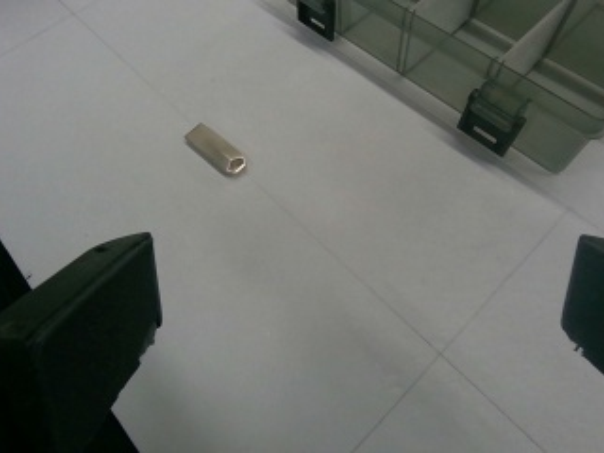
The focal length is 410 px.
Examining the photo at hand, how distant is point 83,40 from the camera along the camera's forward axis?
0.263m

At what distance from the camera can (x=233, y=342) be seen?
0.173m

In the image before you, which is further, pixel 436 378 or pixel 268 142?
pixel 268 142

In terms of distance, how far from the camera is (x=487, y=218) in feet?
0.605

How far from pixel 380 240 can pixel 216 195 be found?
0.083 meters

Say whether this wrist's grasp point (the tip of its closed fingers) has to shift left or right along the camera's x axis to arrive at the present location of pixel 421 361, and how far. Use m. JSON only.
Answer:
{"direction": "right", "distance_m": 0.034}

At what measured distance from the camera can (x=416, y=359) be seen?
16.2cm

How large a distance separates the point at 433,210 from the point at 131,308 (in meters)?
0.146

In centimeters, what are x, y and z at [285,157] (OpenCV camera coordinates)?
(-0.8, -3.5, 21.0)

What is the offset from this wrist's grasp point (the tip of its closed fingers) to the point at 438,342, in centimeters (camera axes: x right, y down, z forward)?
(4.1, 4.1, 5.2)

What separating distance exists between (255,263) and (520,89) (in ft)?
0.445

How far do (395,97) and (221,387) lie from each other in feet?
0.546

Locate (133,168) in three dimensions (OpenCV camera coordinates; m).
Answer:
(-0.087, -0.030, 0.217)

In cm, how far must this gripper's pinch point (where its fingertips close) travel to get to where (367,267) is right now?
7.1

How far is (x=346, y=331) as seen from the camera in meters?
0.170

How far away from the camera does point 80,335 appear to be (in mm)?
65

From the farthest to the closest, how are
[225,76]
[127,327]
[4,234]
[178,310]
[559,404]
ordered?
[225,76] → [4,234] → [178,310] → [559,404] → [127,327]

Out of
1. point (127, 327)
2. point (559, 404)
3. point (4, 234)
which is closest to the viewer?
point (127, 327)

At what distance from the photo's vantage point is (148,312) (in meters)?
0.086

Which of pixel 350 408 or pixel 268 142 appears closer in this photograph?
pixel 350 408

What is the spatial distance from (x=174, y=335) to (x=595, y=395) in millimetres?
169

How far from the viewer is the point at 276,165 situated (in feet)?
0.684

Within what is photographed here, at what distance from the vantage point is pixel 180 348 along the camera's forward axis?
0.572ft

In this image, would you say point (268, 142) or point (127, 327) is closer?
point (127, 327)

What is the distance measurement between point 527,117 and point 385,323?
10.8 centimetres

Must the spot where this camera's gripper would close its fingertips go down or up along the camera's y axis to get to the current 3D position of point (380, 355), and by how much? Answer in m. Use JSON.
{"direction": "down", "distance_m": 0.046}

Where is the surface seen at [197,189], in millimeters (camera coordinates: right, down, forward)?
(-52, -18, 207)
